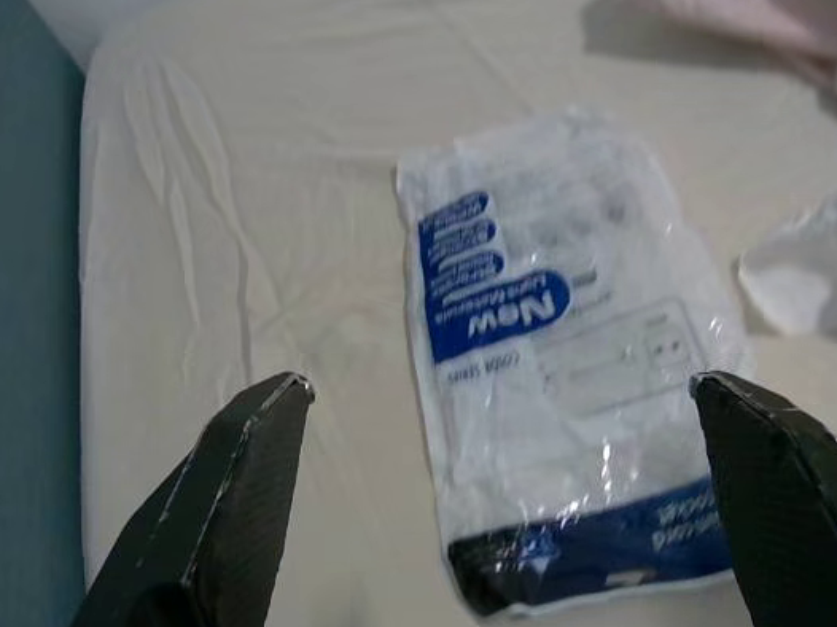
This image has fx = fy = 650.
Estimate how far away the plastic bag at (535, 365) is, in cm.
36.6
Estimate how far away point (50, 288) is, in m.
0.499
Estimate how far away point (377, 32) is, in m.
0.612
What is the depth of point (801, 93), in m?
0.425
